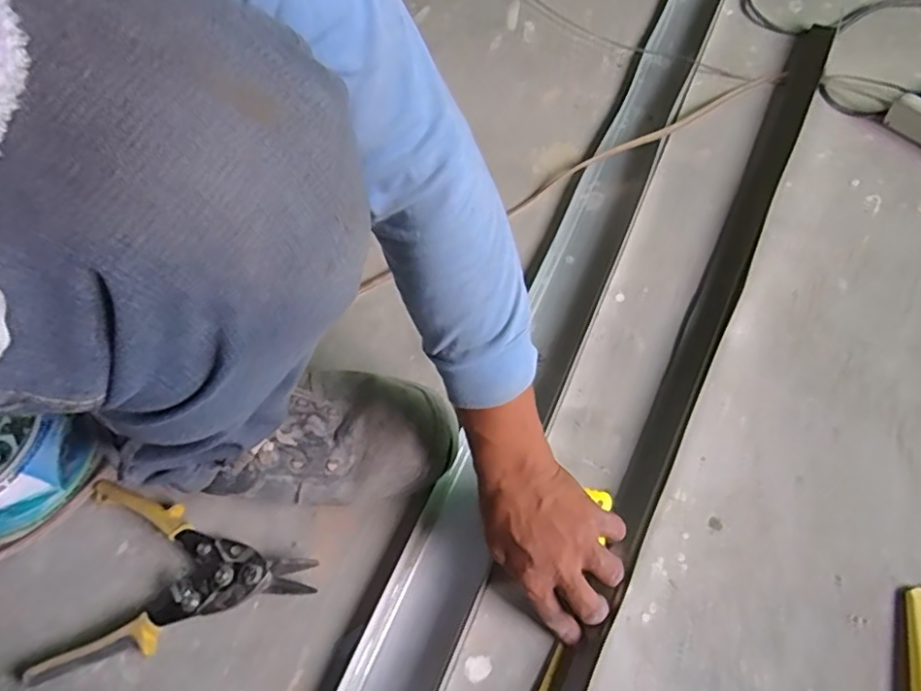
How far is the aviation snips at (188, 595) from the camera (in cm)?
53.1
